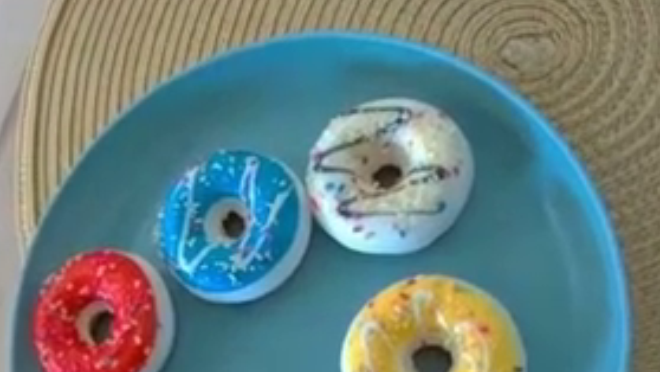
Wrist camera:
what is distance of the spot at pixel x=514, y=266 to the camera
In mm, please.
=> 231 mm
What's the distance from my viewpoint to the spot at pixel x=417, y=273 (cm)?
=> 24 cm
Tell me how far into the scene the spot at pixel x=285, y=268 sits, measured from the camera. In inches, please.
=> 9 in
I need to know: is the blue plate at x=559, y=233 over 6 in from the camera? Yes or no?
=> yes
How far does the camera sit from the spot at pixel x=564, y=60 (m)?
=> 0.26 m
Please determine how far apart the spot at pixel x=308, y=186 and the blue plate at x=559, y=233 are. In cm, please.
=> 7 cm
